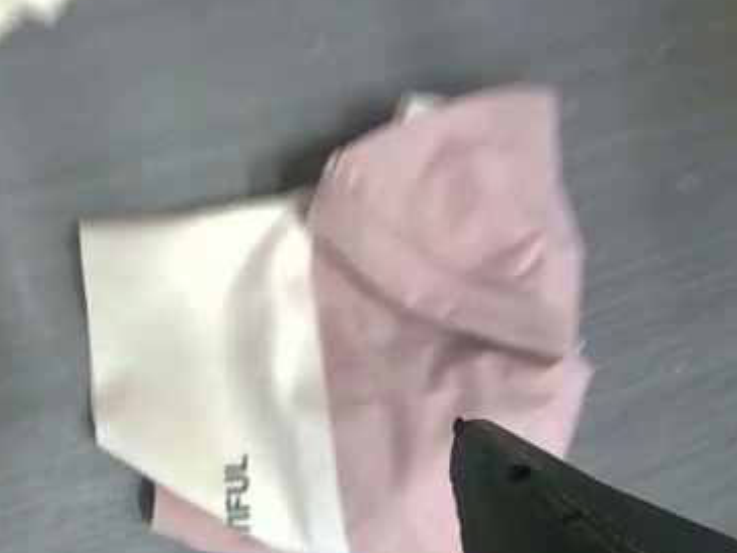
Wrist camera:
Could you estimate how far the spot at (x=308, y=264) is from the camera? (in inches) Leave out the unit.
10.5
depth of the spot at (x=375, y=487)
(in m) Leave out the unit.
0.254
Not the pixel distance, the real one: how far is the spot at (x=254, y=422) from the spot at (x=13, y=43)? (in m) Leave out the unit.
0.132
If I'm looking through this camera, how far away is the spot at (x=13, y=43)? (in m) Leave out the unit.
0.242
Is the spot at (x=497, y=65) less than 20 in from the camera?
yes
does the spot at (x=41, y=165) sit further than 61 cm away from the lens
no
